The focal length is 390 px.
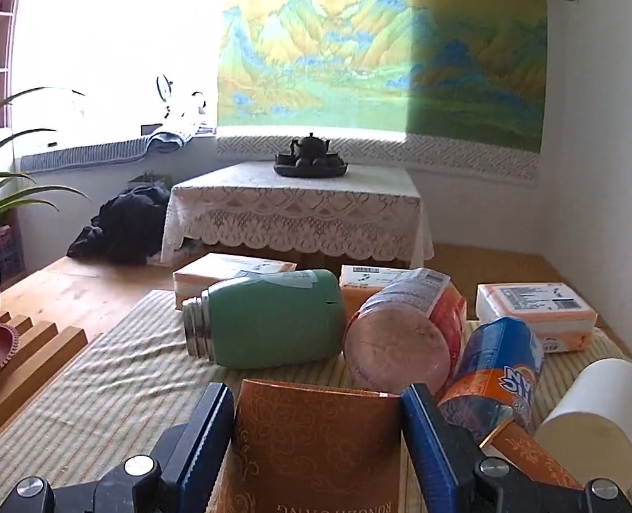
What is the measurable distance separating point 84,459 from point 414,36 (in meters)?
1.739

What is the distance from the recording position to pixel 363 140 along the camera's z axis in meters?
1.626

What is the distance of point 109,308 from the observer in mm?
1035

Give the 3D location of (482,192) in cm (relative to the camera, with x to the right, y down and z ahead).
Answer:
(74.2, -29.6, 161.8)

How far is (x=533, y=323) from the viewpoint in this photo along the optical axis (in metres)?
0.322

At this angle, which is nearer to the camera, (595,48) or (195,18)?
(595,48)

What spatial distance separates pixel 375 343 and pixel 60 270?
1461 millimetres

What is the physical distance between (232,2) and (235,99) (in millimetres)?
485

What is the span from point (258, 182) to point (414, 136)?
807 mm

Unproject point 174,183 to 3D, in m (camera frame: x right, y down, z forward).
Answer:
(-0.694, -0.368, 1.805)

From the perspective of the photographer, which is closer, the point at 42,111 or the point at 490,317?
the point at 490,317

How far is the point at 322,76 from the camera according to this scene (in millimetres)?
1562

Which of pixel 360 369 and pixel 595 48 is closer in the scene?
pixel 360 369

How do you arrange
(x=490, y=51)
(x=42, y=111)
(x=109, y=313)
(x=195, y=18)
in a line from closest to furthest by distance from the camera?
(x=109, y=313), (x=490, y=51), (x=195, y=18), (x=42, y=111)

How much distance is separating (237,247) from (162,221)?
0.391m

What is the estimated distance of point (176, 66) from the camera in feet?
6.556

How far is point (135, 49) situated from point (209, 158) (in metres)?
1.105

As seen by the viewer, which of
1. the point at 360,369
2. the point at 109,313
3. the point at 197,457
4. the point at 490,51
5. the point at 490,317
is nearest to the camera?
the point at 197,457

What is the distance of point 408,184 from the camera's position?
117.2 cm

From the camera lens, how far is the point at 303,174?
1208 mm

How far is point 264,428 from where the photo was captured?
96mm

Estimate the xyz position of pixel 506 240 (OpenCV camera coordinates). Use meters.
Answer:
(0.891, -0.090, 1.666)

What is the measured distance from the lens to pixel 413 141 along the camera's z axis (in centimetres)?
159.8
